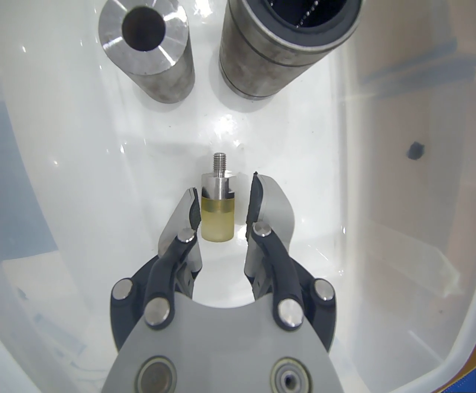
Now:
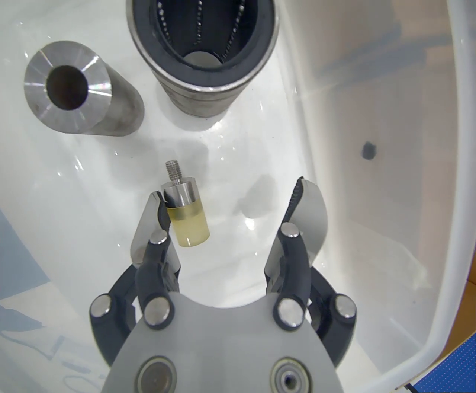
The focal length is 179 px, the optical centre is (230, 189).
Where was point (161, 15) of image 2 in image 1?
out of view
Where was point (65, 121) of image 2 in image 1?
[132, 59]
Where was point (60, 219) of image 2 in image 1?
[84, 178]
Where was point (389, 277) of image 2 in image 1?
[416, 288]
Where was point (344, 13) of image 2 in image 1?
[405, 21]
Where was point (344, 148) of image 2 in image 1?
[385, 150]
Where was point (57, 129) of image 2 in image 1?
[124, 67]
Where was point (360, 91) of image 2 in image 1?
[413, 93]
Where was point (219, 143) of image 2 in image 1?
[260, 128]
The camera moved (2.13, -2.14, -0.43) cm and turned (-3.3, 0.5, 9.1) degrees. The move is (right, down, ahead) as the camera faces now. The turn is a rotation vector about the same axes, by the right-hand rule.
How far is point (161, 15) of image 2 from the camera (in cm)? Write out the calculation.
In image 1: out of view, so can't triangulate
Depth ≈ 5.9 cm
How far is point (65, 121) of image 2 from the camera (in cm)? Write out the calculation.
In image 1: (132, 59)
Lens distortion: too large to triangulate
Depth ≈ 7.2 cm
